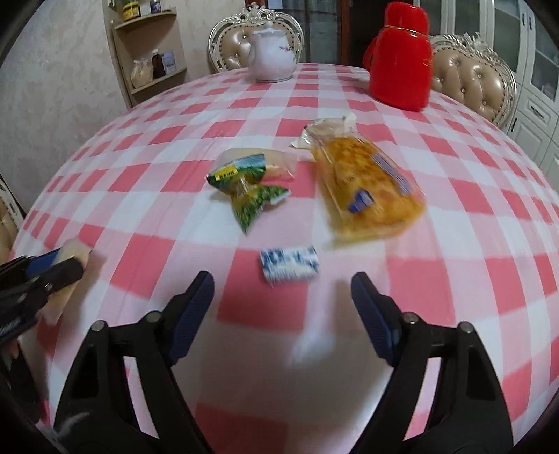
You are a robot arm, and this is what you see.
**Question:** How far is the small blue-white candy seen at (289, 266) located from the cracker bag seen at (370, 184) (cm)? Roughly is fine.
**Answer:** 8 centimeters

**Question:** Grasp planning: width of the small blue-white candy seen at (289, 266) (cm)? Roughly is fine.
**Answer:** 2 centimeters

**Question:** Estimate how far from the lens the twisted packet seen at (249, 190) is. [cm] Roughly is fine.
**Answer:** 16 centimeters

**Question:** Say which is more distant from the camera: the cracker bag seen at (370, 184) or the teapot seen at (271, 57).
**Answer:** the teapot

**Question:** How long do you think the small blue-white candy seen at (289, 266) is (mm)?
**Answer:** 34 millimeters

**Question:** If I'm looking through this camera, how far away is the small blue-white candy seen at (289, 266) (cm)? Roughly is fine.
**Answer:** 13 centimeters

